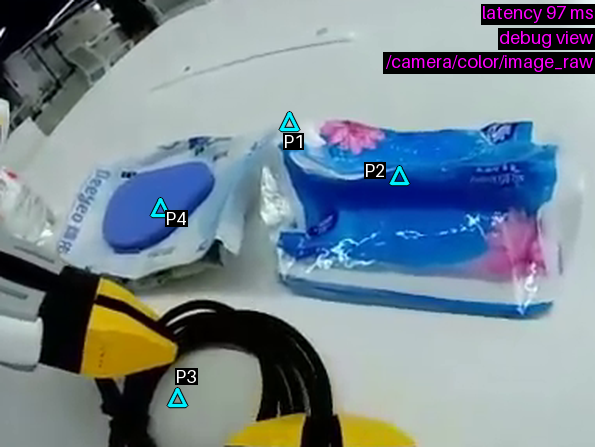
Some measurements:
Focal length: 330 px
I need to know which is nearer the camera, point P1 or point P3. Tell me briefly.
Pretty sure it's point P3.
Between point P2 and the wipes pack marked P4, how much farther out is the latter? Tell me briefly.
About 78 millimetres.
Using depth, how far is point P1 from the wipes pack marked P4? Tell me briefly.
113 millimetres or so.
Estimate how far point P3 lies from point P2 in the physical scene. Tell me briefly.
I'd say 149 millimetres.
